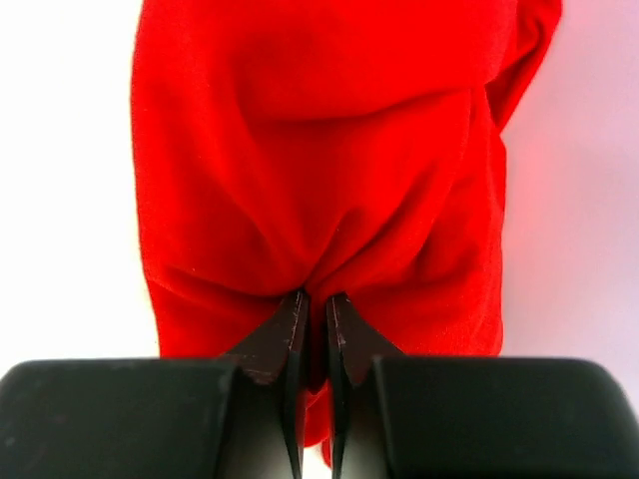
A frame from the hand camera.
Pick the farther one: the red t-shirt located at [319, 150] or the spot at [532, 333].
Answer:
spot at [532, 333]
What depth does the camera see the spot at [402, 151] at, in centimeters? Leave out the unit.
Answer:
13.1
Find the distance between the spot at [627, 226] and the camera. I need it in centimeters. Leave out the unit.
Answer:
16.0
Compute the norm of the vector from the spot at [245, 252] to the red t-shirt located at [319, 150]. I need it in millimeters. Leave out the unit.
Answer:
40
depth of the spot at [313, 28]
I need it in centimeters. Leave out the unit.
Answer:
11.6
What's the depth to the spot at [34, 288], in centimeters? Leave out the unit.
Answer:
11.5
